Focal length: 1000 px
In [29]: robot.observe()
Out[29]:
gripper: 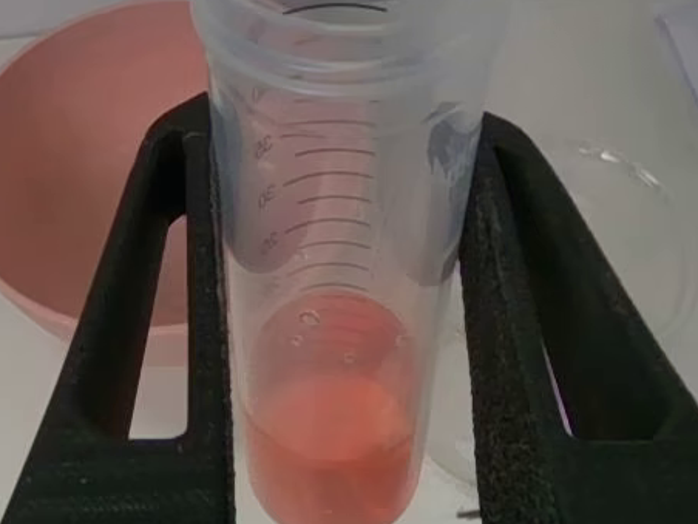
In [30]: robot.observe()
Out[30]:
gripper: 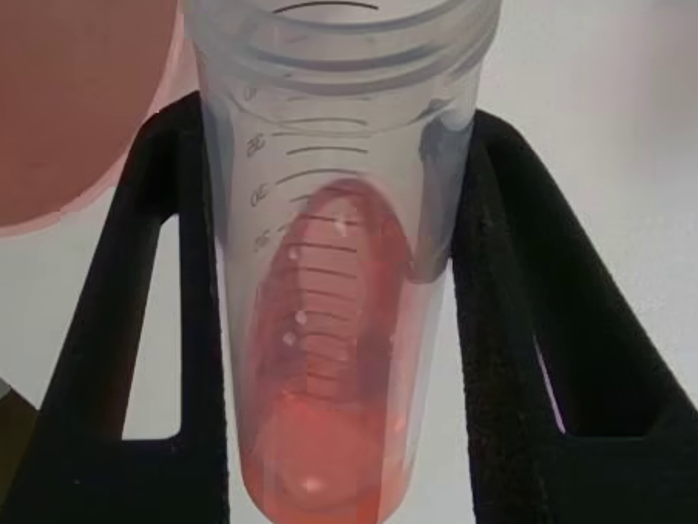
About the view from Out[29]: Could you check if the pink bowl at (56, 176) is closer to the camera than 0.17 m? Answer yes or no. no
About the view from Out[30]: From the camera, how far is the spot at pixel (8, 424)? 1.487 m
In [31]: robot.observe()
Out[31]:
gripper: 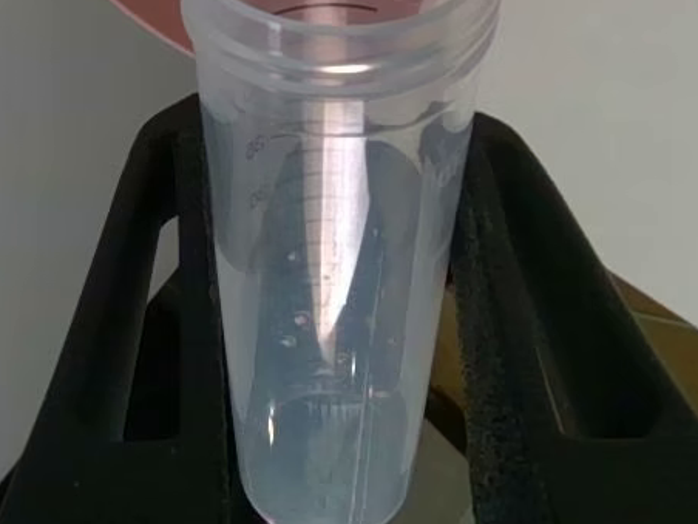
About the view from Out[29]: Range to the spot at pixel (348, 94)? 0.097 m
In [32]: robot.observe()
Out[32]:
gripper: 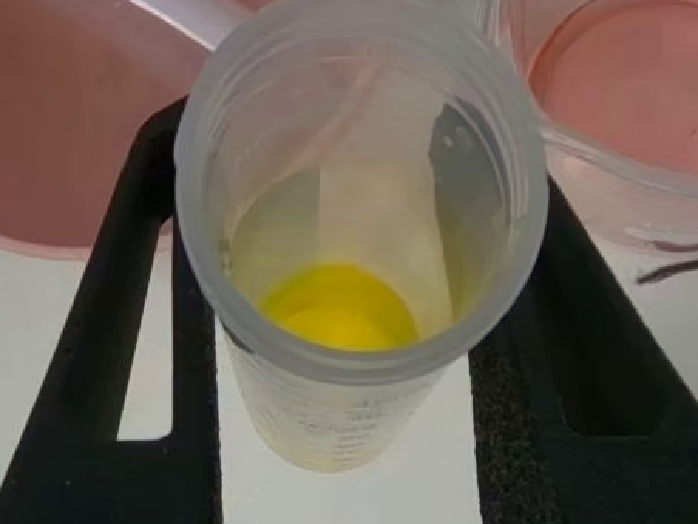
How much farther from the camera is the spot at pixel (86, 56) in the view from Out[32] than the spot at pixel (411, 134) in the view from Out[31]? 0.190 m
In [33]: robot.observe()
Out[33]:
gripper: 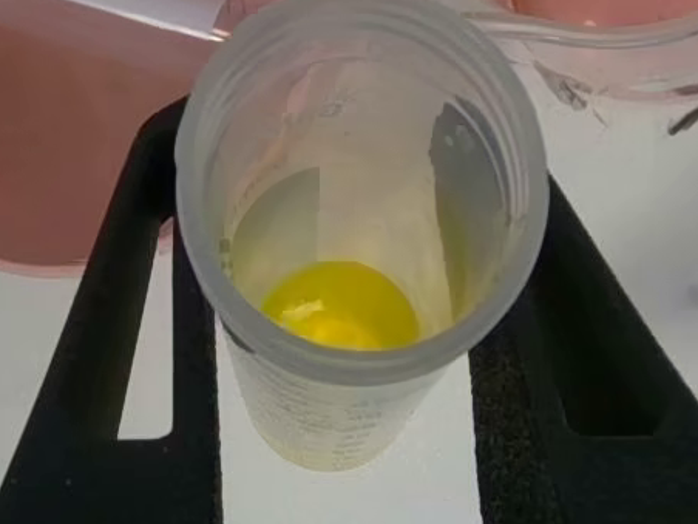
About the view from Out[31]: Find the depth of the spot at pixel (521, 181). 0.113 m
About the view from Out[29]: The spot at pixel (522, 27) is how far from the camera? 0.476 m
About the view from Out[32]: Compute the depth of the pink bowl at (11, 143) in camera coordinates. 0.272 m
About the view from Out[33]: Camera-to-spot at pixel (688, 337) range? 0.269 m
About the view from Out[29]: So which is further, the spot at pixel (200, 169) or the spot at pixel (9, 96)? the spot at pixel (9, 96)
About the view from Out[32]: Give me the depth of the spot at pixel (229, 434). 0.291 m
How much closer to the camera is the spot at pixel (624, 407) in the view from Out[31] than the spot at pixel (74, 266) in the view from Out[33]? 0.151 m
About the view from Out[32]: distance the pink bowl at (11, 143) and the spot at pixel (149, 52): 0.049 m
